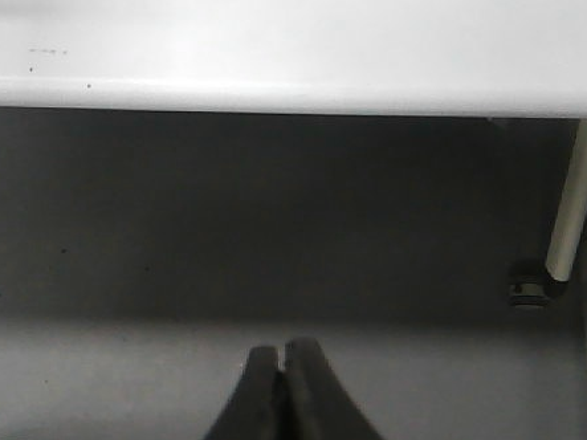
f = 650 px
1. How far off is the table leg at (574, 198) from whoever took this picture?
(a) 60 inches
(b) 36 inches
b
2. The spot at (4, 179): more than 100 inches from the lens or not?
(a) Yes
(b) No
b
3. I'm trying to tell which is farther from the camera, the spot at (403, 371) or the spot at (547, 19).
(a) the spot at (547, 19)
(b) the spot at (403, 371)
b
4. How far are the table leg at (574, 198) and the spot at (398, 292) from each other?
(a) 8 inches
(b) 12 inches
b
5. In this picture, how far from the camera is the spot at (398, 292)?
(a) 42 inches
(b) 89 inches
a
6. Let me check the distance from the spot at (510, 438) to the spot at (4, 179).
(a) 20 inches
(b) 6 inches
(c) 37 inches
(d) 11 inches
c
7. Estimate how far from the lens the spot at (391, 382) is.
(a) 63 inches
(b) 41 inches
b
